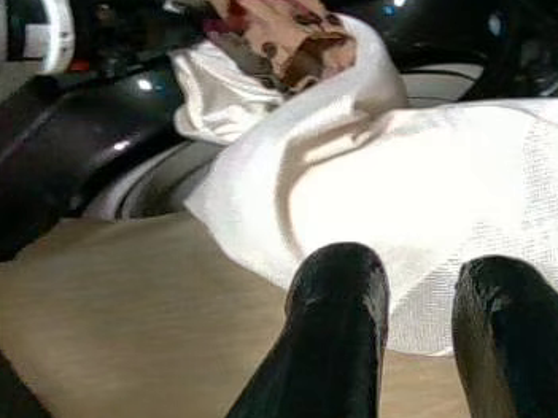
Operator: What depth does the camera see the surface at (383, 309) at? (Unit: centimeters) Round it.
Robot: Its depth is about 9 cm.
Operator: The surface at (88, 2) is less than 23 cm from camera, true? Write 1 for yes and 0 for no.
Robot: 0
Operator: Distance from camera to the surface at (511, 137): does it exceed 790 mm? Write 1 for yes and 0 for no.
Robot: 0
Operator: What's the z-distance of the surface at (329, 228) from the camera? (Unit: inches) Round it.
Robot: Roughly 14 in.
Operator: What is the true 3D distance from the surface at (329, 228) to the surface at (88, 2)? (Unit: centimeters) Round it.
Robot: It comes to 23 cm.
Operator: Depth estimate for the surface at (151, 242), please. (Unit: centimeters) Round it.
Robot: About 42 cm.
